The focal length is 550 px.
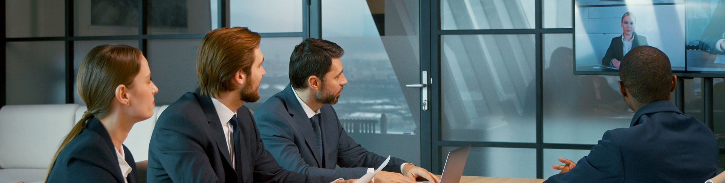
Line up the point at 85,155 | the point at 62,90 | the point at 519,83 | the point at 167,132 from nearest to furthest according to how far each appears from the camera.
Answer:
the point at 85,155 → the point at 167,132 → the point at 519,83 → the point at 62,90

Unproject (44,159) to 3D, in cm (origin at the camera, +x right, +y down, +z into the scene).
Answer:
(-209, 45, 362)

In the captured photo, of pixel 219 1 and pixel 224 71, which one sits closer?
pixel 224 71

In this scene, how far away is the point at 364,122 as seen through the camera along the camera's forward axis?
3936 millimetres

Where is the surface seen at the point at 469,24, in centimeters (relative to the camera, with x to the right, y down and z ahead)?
(72, -45, 371)

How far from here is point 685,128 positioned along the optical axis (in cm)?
148

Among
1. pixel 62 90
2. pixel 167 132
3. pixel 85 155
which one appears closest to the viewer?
pixel 85 155

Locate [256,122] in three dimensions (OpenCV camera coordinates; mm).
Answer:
(-399, 119, 2080)

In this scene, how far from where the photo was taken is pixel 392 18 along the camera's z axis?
3842 mm

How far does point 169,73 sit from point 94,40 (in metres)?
0.70

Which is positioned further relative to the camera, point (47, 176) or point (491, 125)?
point (491, 125)

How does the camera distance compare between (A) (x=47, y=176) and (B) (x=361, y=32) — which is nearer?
(A) (x=47, y=176)

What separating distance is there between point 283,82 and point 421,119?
1.05 metres

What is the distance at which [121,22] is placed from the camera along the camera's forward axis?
170 inches

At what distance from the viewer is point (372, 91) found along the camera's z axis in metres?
3.90

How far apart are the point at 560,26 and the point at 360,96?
1.42 metres

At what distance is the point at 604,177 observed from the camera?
57.2 inches

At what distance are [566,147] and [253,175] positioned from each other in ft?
7.95

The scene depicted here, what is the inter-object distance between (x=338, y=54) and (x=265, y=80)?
192 cm

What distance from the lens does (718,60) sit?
2.76 metres

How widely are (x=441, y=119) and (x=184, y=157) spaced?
8.44 ft

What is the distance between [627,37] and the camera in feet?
9.66

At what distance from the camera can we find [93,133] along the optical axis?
1.19 meters
